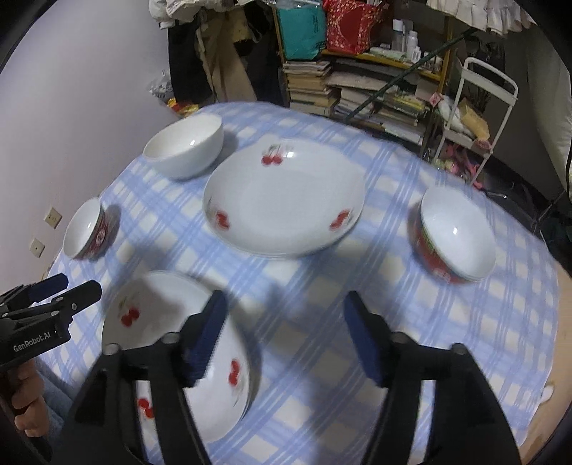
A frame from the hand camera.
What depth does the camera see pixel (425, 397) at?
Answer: In camera coordinates, pixel (425, 397) has a depth of 13.5 centimeters.
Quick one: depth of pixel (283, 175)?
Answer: The z-distance from the camera to pixel (283, 175) is 28.8 centimeters.
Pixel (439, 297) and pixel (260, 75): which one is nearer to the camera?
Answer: Of the two, pixel (439, 297) and pixel (260, 75), the one nearest the camera is pixel (439, 297).
